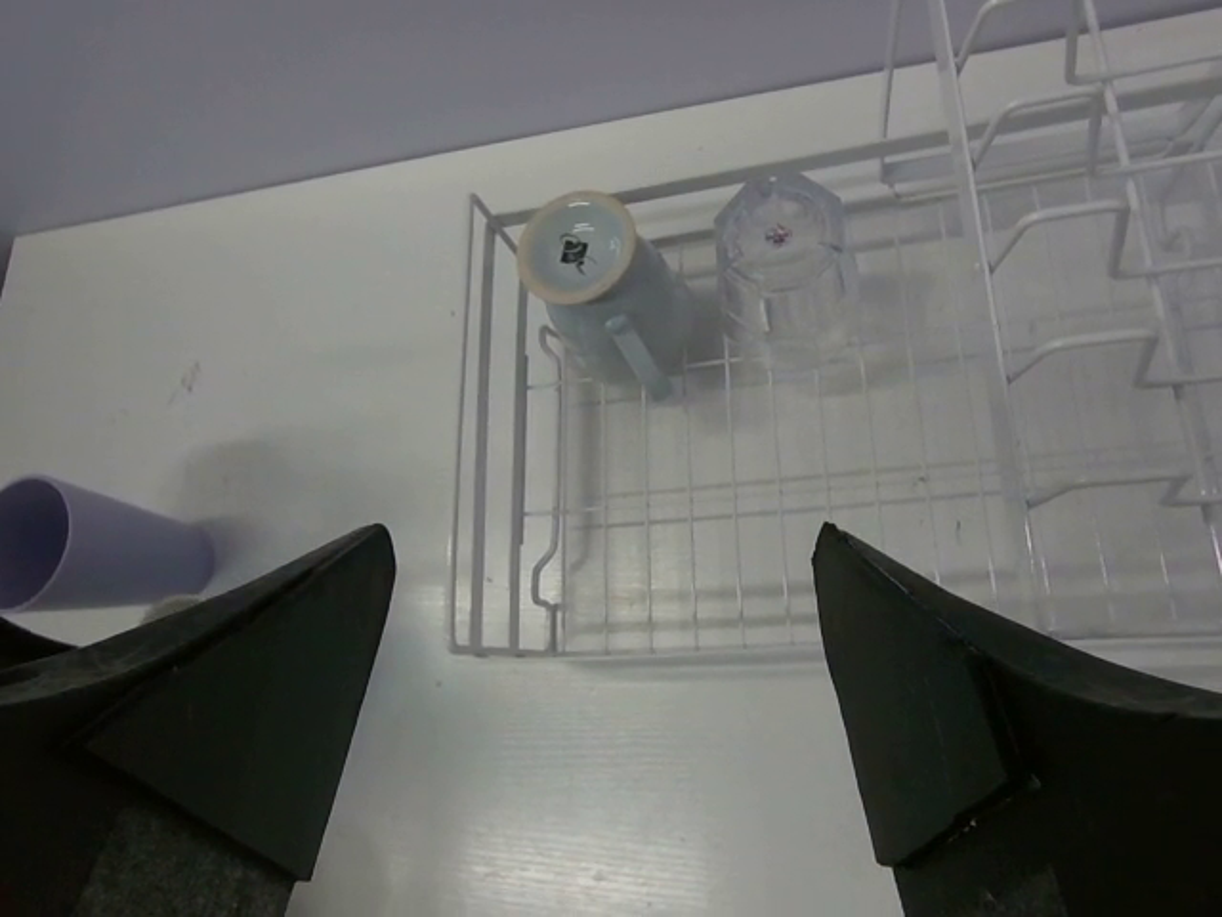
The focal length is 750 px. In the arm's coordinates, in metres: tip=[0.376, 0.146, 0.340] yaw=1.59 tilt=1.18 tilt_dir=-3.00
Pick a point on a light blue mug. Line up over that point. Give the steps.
Light blue mug: pixel (621, 310)
Where the gripper would land: (776, 631)
Error right in the image ≈ -0.061 m
Error up in the image ≈ 0.162 m
Image right, in the arm's axes = (cos(yaw), sin(yaw)) = (cos(1.59), sin(1.59)) = (-0.019, 1.000)
Image up, in the arm's axes = (-sin(yaw), cos(yaw)) = (-1.000, -0.019)
Move = error right * image right + error up * image up = -0.061 * (-0.019, 1.000) + 0.162 * (-1.000, -0.019) = (-0.161, -0.064) m
New position = tip + move = (0.376, 0.146) + (-0.161, -0.064) = (0.215, 0.082) m
Distance to move = sqrt((-0.161)^2 + (-0.064)^2) = 0.173 m
Lined up to begin with (within 0.02 m)? 0.173 >= 0.02, so no
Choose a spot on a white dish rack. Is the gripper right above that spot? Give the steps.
White dish rack: pixel (1016, 430)
Where the gripper would land: (776, 631)
Error right in the image ≈ 0.147 m
Error up in the image ≈ 0.113 m
Image right, in the arm's axes = (cos(yaw), sin(yaw)) = (cos(1.59), sin(1.59)) = (-0.019, 1.000)
Image up, in the arm's axes = (-sin(yaw), cos(yaw)) = (-1.000, -0.019)
Move = error right * image right + error up * image up = 0.147 * (-0.019, 1.000) + 0.113 * (-1.000, -0.019) = (-0.116, 0.145) m
New position = tip + move = (0.376, 0.146) + (-0.116, 0.145) = (0.260, 0.291) m
Distance to move = sqrt((-0.116)^2 + 0.145^2) = 0.186 m
Lined up (within 0.02 m)? 0.186 >= 0.02, so no
